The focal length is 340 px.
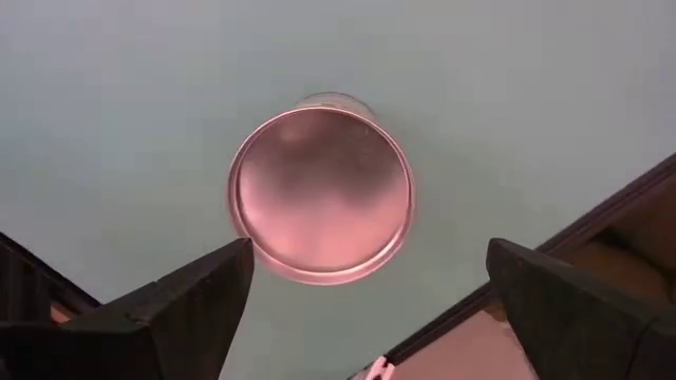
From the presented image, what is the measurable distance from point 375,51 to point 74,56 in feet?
0.519

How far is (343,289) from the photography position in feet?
0.771

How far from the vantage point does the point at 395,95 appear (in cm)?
19.2

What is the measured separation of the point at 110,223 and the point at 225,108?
10.4 cm

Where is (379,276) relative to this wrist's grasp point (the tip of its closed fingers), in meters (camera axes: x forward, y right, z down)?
(0.123, 0.016, 0.037)

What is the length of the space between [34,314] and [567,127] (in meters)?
0.344

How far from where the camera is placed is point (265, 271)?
227 millimetres

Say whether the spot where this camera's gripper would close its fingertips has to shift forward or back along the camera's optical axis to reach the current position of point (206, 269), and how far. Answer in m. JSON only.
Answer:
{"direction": "back", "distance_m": 0.029}

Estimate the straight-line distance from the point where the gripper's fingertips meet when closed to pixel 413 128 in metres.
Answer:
0.111

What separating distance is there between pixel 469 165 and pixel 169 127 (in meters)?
0.177

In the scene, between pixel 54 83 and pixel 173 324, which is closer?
pixel 173 324

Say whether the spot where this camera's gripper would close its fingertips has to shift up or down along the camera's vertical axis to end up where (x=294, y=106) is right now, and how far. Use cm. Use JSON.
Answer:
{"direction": "up", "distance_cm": 6.8}

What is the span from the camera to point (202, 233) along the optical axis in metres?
0.215

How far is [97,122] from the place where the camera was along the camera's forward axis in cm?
18.9

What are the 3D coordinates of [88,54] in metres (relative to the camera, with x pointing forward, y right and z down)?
(0.177, -0.132, -0.073)

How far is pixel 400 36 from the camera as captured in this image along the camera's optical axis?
182 mm

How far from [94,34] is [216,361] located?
0.181m

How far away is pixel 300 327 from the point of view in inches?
9.60

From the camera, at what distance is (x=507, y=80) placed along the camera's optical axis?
7.58 inches

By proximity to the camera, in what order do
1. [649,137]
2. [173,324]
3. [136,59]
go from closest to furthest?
1. [173,324]
2. [136,59]
3. [649,137]

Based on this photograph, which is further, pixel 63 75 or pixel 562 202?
pixel 562 202

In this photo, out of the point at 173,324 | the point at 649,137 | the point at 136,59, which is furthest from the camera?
the point at 649,137

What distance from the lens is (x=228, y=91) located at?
0.187 meters

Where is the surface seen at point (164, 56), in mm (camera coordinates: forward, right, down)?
(179, -93, -72)

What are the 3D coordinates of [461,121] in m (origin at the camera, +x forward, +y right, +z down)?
(0.199, 0.070, -0.042)

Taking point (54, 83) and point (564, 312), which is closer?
point (564, 312)

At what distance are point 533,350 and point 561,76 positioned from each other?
0.170 meters
